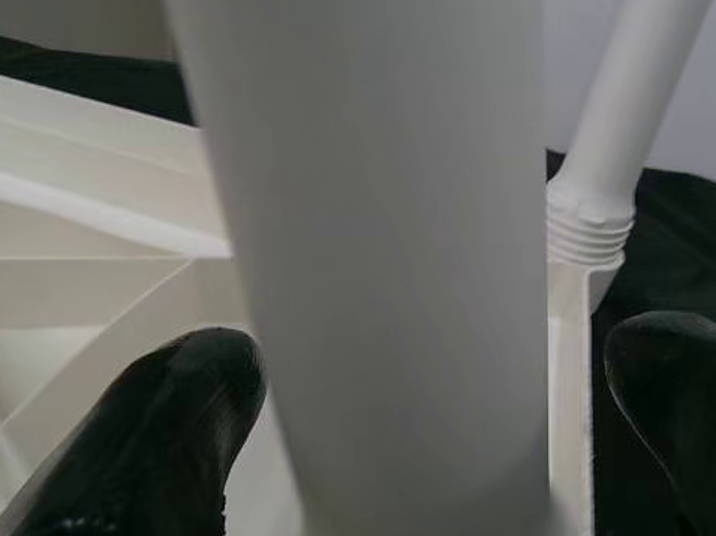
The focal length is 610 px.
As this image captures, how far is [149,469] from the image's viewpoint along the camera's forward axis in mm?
64

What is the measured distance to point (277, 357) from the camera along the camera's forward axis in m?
0.08

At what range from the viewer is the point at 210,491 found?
7.3cm

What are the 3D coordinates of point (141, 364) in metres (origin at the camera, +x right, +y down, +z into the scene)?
(-0.028, 0.012, 0.079)

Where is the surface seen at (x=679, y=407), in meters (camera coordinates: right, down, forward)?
(0.042, 0.018, 0.077)

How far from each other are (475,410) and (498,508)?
0.052ft

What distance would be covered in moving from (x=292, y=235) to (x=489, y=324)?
0.087 ft

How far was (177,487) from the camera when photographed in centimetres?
6.7

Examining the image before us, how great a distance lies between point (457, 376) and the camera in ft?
0.24

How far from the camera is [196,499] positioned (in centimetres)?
7.0

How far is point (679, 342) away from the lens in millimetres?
80

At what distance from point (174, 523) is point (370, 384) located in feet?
0.09

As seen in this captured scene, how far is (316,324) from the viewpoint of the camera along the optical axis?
7.4 centimetres
